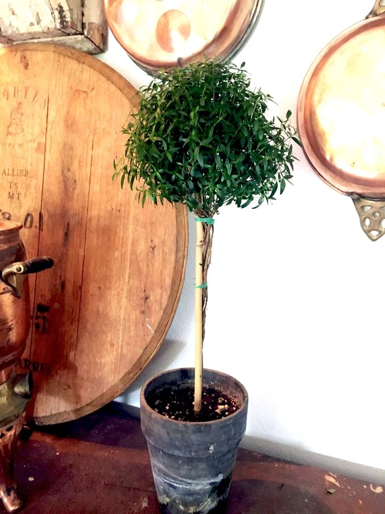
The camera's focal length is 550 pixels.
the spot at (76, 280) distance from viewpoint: 100.2 cm
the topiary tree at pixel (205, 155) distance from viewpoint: 69.7 cm
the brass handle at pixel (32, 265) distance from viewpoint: 78.3 cm
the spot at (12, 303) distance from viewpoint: 80.4 cm
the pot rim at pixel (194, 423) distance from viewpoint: 74.3 cm
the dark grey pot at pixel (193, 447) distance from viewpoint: 74.9 cm
